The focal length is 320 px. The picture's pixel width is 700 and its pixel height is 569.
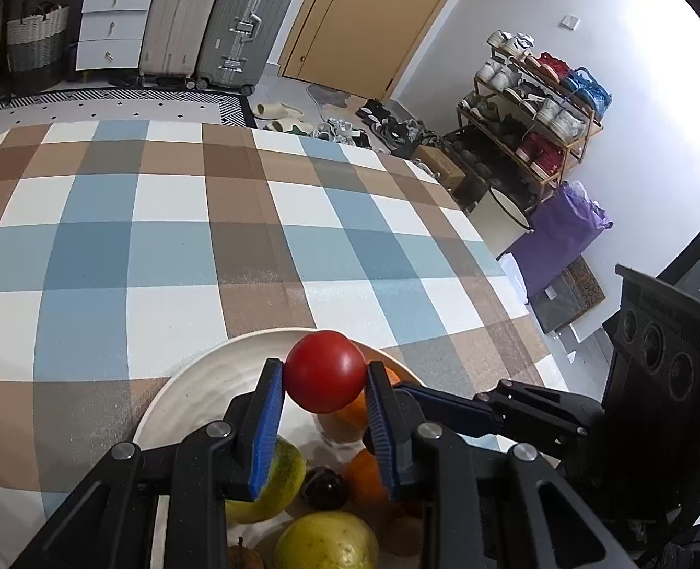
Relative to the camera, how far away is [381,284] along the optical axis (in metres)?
0.346

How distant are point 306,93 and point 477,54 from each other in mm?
1501

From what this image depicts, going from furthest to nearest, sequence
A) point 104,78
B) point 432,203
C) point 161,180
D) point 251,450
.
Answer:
point 104,78 → point 432,203 → point 161,180 → point 251,450

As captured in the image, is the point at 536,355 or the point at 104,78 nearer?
the point at 536,355

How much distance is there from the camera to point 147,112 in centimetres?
116.5

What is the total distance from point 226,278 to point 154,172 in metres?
0.166

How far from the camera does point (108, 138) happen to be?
289 millimetres

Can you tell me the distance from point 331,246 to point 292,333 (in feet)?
0.488

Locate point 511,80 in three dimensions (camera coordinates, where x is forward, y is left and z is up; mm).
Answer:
(1434, -977, 1189)

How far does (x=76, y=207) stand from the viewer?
0.218 metres

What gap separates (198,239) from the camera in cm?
27.0

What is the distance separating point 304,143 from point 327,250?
0.230m

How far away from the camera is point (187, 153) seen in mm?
336

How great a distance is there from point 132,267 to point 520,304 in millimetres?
531

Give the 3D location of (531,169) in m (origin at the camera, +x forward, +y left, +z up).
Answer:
(1.451, -0.985, 0.613)

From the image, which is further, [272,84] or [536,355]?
[272,84]

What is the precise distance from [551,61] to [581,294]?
134.9 centimetres

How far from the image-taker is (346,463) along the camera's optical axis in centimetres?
20.4

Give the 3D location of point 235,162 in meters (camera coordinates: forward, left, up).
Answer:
(0.363, 0.140, 0.153)

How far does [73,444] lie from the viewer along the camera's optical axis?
12.5cm

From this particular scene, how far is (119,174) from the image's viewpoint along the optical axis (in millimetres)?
266

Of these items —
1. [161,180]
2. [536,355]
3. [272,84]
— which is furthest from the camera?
[272,84]

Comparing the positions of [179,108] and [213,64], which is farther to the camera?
[213,64]
